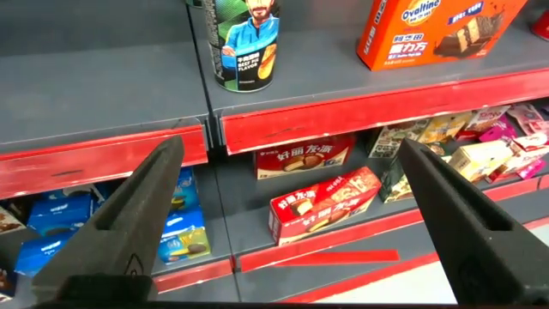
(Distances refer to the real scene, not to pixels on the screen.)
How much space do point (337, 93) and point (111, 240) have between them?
294 mm

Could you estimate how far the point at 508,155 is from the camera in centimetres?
67.5

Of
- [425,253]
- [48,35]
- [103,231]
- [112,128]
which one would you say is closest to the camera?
[103,231]

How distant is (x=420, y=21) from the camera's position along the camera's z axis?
0.309 m

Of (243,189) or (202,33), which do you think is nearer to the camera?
(202,33)

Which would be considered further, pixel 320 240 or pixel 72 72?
pixel 320 240

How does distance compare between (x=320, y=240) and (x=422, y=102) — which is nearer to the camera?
(x=422, y=102)

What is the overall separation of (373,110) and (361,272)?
758 millimetres

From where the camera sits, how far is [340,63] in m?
0.359

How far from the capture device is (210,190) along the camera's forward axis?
71.3 cm

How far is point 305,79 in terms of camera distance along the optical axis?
0.336 meters

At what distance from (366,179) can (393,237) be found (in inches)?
20.57

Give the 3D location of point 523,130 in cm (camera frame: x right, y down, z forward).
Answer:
(81.0, -7.7, 89.7)

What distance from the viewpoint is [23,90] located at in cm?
28.6

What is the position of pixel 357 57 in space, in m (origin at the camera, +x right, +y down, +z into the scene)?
(0.112, -0.128, 0.369)

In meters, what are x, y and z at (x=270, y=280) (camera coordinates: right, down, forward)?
(-0.006, 0.391, 0.866)

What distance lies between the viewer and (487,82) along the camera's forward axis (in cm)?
36.8

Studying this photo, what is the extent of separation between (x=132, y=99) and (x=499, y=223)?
305 mm

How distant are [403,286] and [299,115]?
1075mm

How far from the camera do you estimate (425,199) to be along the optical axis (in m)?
0.103

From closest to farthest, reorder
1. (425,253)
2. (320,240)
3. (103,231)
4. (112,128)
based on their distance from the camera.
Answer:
(103,231) → (112,128) → (320,240) → (425,253)

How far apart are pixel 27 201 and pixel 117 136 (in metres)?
0.520

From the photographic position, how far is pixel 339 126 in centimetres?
35.2
